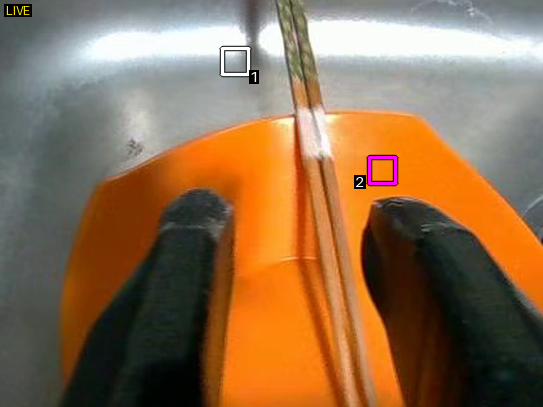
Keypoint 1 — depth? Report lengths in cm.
Approx. 31.4 centimetres.
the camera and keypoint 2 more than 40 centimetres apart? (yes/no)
No.
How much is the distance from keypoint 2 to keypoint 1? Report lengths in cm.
Approx. 13.3 centimetres.
